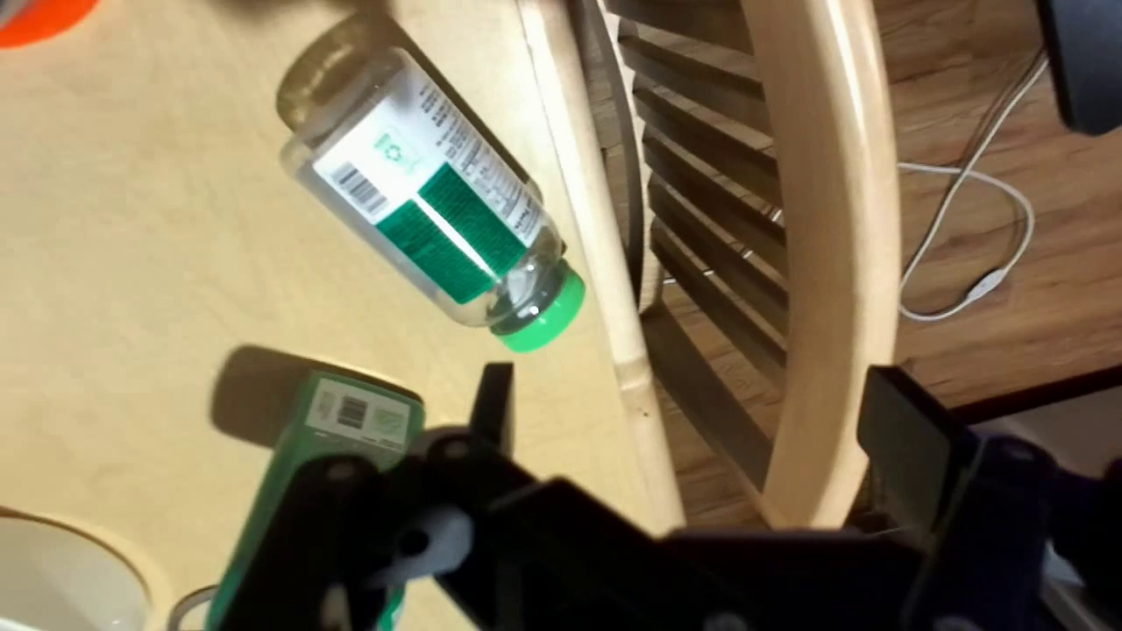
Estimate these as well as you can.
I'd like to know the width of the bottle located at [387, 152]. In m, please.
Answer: ~0.075 m.
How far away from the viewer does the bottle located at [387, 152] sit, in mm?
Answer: ~278 mm.
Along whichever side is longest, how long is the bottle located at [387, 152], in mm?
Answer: ~184 mm.
